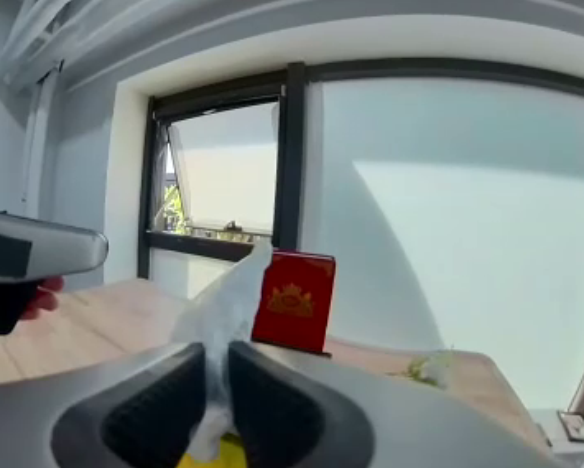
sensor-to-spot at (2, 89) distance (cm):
84.7
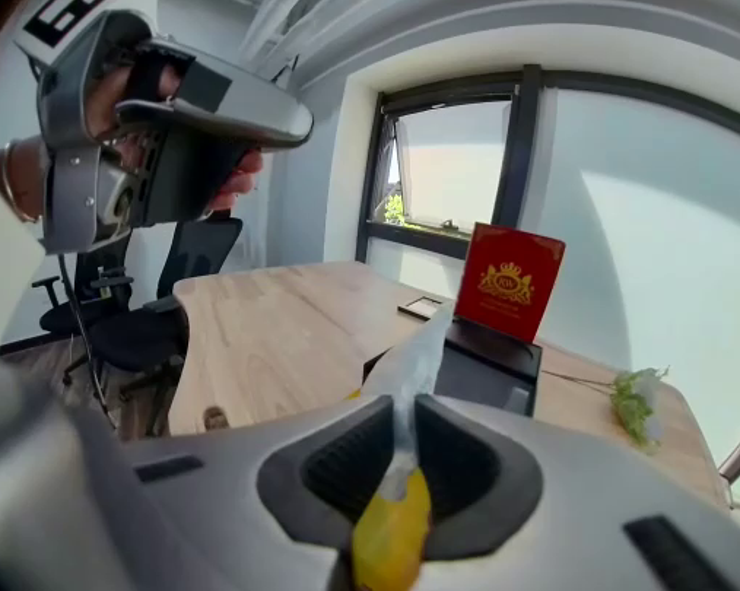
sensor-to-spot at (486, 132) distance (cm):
89.4
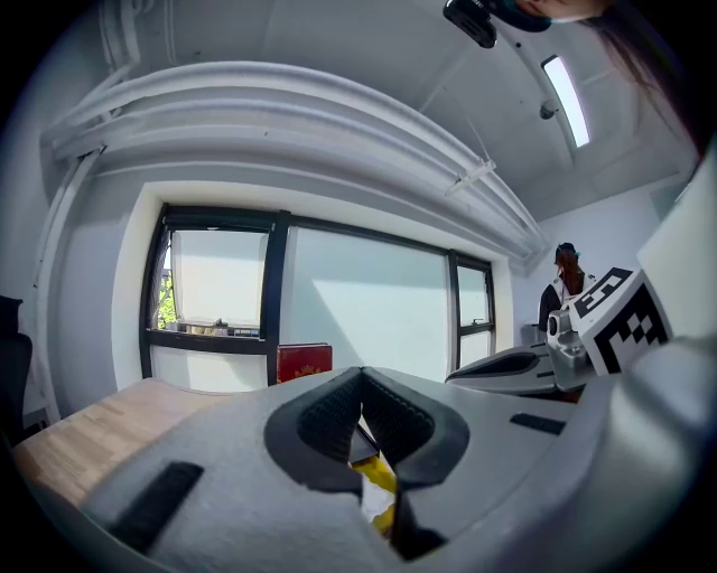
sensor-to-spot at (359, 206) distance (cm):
103.0
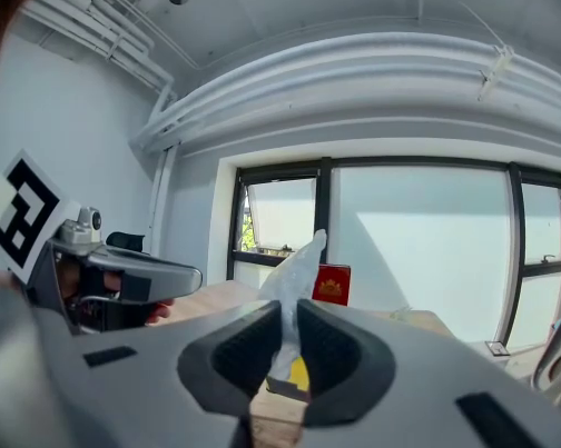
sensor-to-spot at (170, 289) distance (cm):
12.6
